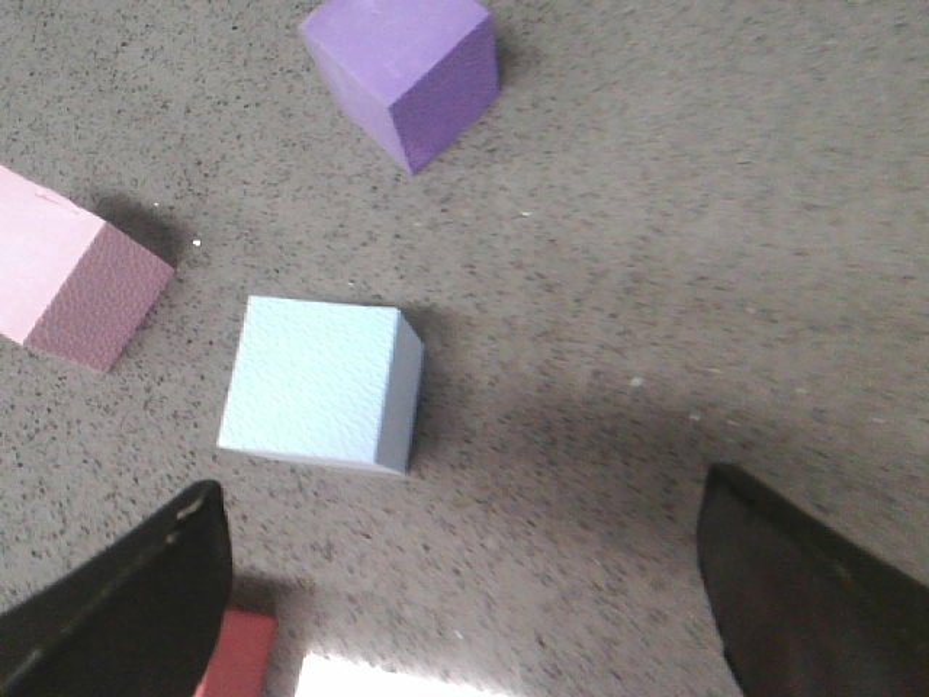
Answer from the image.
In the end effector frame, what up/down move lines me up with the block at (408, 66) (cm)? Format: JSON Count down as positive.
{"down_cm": -7.0}
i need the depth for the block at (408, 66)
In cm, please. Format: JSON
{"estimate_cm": 29.8}
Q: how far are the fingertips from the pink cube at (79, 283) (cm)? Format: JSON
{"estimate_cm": 24.6}
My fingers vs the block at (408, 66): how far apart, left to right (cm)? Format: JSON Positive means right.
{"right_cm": -2.6}
